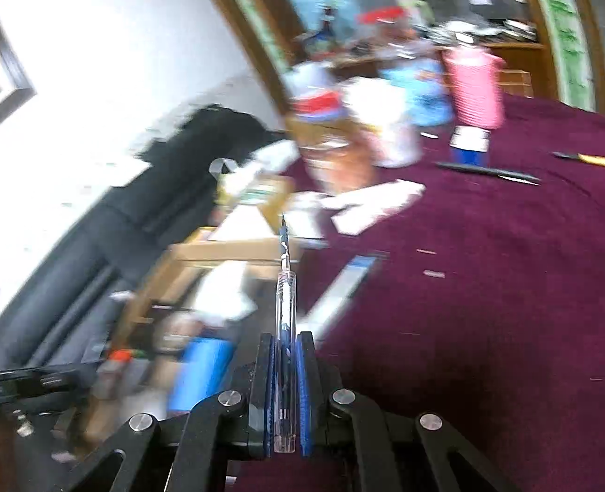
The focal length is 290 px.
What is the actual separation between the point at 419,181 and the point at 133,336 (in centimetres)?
41.4

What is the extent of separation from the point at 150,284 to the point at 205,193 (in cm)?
98.3

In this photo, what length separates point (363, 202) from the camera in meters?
0.35

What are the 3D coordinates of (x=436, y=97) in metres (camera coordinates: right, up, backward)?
(0.223, 0.246, -0.390)

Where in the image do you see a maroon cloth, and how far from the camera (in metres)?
[488, 281], 0.206 metres

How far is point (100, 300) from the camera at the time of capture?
2.988 ft

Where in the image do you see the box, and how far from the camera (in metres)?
[203,253], 0.362 metres

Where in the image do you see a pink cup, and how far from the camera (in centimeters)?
(476, 89), 35.4 centimeters

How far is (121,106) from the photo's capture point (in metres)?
1.12

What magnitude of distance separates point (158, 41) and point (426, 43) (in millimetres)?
1488

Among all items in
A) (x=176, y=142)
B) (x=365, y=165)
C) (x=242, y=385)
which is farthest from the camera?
(x=176, y=142)

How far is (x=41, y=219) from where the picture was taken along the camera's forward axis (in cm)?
90.0

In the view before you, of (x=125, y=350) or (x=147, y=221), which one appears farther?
(x=147, y=221)

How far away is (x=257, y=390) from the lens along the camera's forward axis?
0.258 feet

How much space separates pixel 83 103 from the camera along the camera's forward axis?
3.176 ft

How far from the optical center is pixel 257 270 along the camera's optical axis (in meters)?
0.32

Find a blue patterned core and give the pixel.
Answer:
(283, 309)

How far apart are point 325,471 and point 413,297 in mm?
154

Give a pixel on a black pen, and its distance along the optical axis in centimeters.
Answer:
(488,171), 30.0 centimeters

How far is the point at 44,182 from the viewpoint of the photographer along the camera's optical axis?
0.90 m

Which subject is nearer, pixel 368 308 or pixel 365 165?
pixel 368 308

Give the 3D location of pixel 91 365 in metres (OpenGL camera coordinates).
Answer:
(-0.146, -0.081, -0.147)
